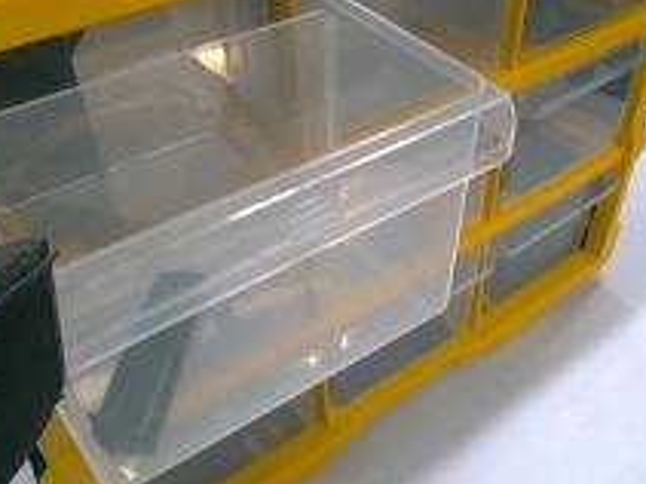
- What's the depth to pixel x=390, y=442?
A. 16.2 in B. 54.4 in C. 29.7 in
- A
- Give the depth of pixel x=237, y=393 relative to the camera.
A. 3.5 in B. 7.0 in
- B
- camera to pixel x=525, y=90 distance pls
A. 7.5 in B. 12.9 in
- B
